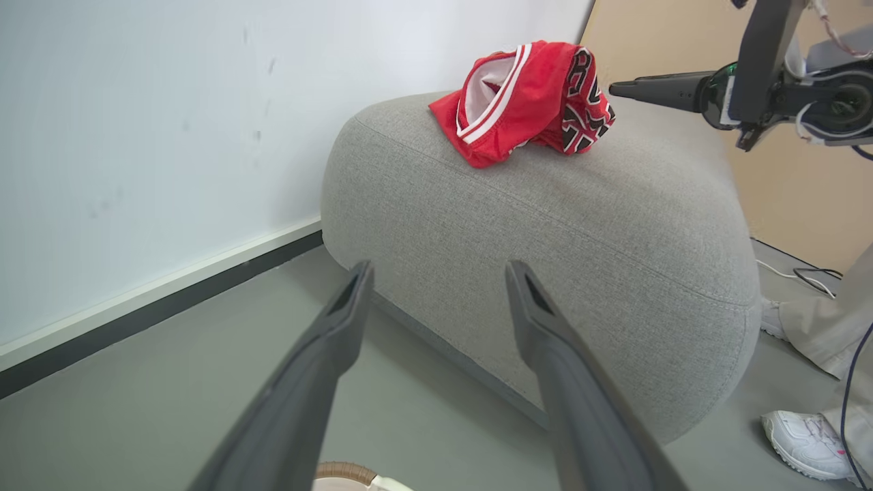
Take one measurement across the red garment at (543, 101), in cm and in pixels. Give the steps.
Physical size ≈ 16.7 cm
Endpoints: (444, 131), (598, 85)
Size in pixels = √((598 - 444)² + (131 - 85)²) = 161 px
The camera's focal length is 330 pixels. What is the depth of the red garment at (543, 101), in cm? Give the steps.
Distance = focal length × physical size / size in pixels = 330 × 16.7 / 161 = 34.2 cm
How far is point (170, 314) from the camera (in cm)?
49.3
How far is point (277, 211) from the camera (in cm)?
57.4
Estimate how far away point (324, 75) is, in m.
0.519
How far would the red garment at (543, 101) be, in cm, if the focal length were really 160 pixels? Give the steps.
Distance = focal length × physical size / size in pixels = 160 × 16.7 / 161 = 16.6 cm
